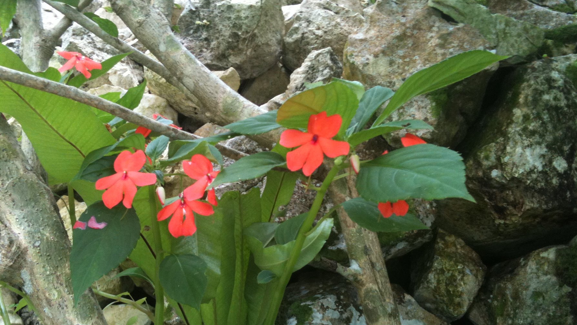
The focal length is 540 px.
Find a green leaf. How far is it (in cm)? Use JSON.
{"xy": [439, 77], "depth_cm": 36.7}
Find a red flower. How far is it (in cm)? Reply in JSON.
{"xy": [314, 143], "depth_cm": 35.5}
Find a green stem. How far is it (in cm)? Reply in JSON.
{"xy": [286, 277], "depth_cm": 44.3}
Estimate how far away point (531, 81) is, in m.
0.609
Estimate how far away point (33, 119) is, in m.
0.452
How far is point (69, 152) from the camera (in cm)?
47.6
